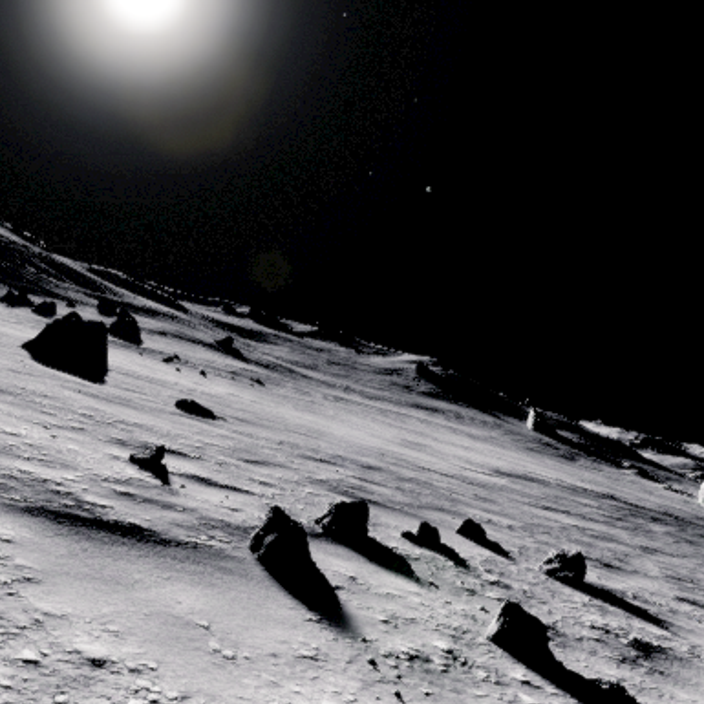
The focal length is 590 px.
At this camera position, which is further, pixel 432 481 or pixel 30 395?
pixel 432 481

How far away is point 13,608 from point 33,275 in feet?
190

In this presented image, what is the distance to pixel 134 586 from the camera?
220 cm

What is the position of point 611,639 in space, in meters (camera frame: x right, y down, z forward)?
(1.65, 1.86, 3.94)

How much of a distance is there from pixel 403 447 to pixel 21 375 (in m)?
13.4

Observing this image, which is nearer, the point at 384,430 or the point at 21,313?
the point at 384,430

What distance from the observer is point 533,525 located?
32.1 ft

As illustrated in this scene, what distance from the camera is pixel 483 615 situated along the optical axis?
11.4ft

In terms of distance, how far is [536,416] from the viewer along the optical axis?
78.9m

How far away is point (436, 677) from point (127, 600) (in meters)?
1.21

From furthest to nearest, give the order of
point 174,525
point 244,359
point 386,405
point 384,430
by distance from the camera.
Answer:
point 386,405 > point 244,359 > point 384,430 > point 174,525

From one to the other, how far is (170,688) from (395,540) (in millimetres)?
3382

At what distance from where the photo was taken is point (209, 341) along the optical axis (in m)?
52.9

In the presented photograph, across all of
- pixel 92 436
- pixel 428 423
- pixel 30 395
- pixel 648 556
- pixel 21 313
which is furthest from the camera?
pixel 428 423

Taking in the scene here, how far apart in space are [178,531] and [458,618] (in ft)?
5.17

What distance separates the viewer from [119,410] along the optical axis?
7.42 metres

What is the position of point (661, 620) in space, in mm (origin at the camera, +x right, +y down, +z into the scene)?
(2582, 2278, 5195)

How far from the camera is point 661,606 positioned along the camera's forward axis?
591cm

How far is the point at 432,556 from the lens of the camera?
4644mm

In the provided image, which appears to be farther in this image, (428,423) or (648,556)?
(428,423)

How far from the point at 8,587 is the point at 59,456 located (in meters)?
2.22

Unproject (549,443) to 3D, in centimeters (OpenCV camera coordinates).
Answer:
(2237, 1062, 6945)

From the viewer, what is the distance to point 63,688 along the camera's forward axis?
56.6 inches
